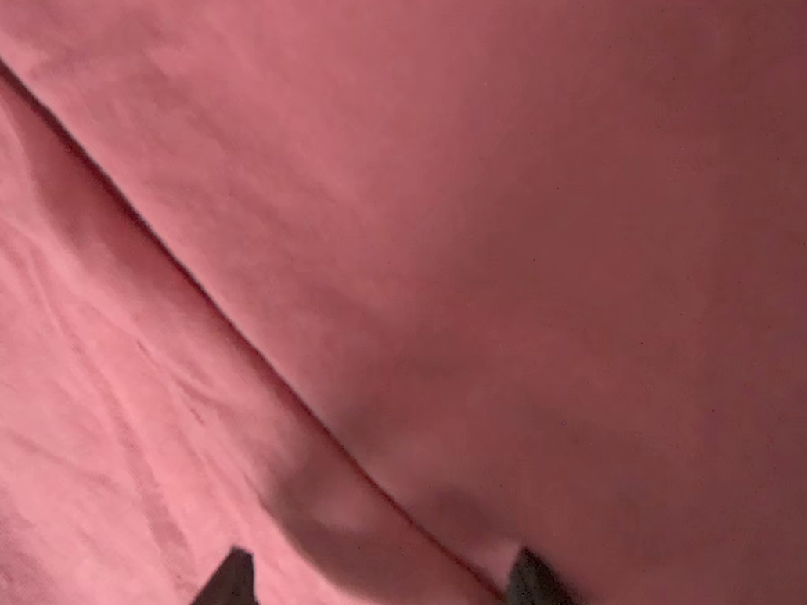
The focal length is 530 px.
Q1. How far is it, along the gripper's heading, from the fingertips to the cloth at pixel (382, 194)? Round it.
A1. approximately 2 centimeters

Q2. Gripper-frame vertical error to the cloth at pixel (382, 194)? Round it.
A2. up 6 centimeters

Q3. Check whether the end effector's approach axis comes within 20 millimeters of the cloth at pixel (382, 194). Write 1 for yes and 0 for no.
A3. 0

